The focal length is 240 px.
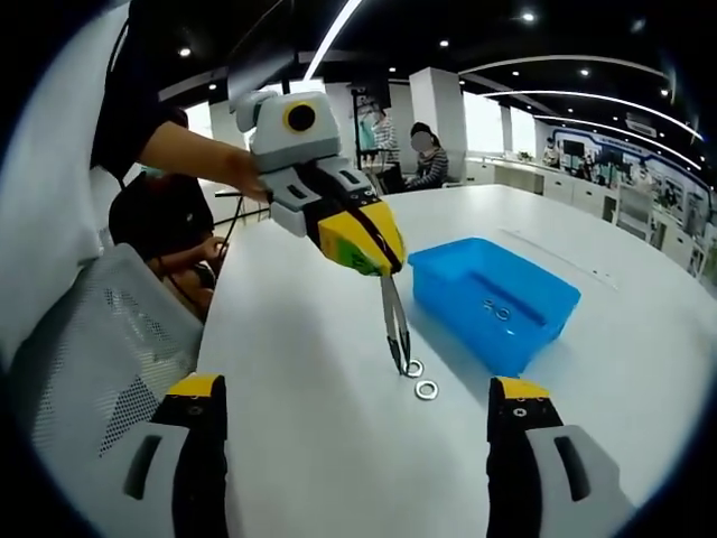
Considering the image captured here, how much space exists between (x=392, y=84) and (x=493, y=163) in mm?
2776

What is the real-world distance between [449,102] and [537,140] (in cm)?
325.5

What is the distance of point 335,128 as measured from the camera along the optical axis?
17.3cm

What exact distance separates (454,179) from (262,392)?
93.85 inches

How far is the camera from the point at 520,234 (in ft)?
1.346

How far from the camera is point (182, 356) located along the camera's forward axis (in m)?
0.218

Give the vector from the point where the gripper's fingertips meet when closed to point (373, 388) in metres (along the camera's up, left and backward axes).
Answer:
(-0.030, -0.007, -0.049)

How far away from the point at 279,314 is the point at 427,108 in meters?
4.431

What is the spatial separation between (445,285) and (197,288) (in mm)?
737

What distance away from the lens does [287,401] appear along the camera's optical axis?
16.7 centimetres

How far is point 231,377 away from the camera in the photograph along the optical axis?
188 millimetres

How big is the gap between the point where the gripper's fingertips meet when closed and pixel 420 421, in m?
0.062

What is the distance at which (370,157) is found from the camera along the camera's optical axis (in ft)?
6.780

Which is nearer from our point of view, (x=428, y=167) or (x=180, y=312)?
(x=180, y=312)

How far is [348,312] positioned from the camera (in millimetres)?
266

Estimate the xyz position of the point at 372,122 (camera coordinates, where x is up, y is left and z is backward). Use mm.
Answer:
(1250, -104, -1670)

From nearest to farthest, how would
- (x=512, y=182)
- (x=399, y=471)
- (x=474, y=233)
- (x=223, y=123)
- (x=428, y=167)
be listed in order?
1. (x=399, y=471)
2. (x=474, y=233)
3. (x=428, y=167)
4. (x=512, y=182)
5. (x=223, y=123)

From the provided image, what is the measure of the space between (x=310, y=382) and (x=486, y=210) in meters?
0.620

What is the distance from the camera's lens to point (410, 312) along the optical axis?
25.5 cm

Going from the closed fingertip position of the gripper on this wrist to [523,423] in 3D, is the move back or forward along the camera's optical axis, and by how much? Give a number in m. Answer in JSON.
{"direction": "back", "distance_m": 0.069}

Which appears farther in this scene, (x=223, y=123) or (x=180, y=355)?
(x=223, y=123)

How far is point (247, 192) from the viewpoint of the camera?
21.7cm

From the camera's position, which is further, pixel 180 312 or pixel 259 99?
pixel 180 312

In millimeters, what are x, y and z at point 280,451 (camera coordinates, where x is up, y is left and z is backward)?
(-127, 57, -127)

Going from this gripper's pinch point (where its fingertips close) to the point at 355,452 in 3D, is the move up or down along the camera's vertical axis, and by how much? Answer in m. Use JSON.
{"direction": "down", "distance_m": 0.059}

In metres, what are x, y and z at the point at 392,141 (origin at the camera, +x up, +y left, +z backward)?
(1.426, -0.353, -2.256)

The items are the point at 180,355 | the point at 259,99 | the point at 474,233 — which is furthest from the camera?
the point at 474,233
